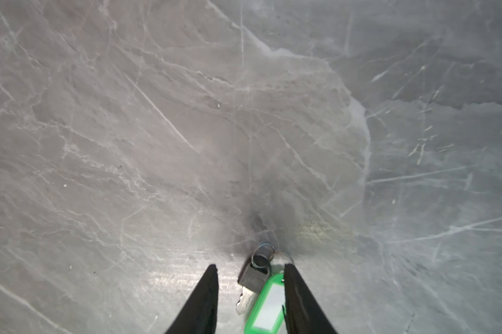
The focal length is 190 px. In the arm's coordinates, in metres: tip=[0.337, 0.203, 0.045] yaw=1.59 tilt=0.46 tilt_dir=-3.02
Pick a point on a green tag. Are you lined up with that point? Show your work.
Green tag: at (267, 306)
Where the gripper would land: (251, 244)
Offset right in the picture: about 0.010 m
Offset up in the picture: about -0.036 m
Picture right, in the arm's axes = (cos(yaw), sin(yaw)) = (cos(1.59), sin(1.59)) = (-0.019, 1.000)
Picture up, in the arm's axes = (-sin(yaw), cos(yaw)) = (-1.000, -0.019)
Move = offset right * picture right + offset up * picture up = 0.010 * (-0.019, 1.000) + (-0.036) * (-1.000, -0.019) = (0.036, 0.011) m
Target = tip + move = (0.337, 0.203) + (0.036, 0.011) = (0.373, 0.214) m
Distance to move = sqrt(0.036^2 + 0.011^2) = 0.038 m
Lined up (within 0.02 m)? 0.038 >= 0.02, so no
